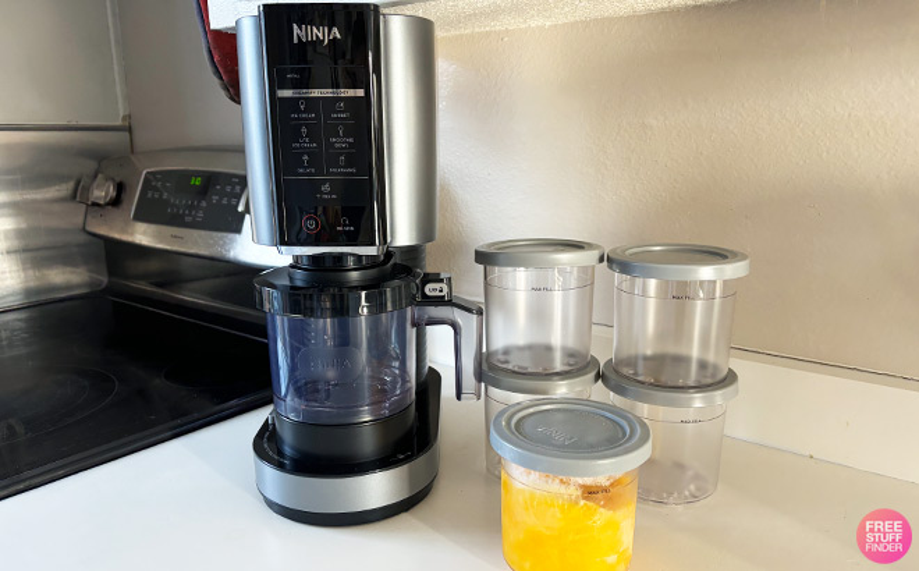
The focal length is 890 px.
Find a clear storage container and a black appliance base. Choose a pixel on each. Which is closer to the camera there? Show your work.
Clear storage container: pixel (674, 311), depth ≈ 72.7 cm
Black appliance base: pixel (355, 478), depth ≈ 65.7 cm
Compare the depths: 65.7 < 72.7
Answer: black appliance base
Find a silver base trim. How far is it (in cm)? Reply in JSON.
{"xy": [347, 486], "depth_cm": 65.7}
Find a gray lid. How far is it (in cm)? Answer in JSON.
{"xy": [571, 437], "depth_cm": 60.7}
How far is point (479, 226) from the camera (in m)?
0.95
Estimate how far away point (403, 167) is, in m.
0.66
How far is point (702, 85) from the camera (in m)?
0.78
